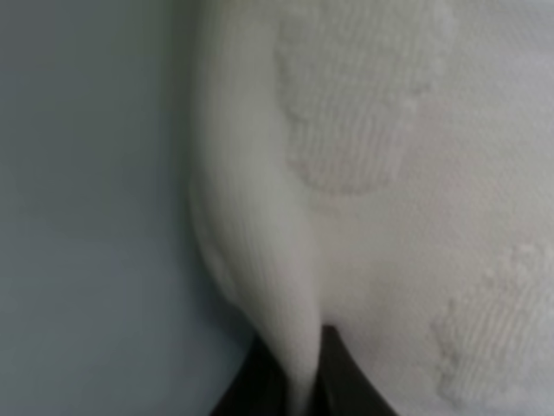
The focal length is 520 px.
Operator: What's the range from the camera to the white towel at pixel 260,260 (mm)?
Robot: approx. 97mm
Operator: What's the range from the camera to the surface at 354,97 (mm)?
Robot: approx. 95mm
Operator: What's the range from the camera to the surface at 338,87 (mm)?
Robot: approx. 95mm
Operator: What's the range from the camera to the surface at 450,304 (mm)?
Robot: approx. 109mm
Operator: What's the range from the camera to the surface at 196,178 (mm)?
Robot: approx. 99mm
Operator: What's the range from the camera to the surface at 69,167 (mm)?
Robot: approx. 99mm
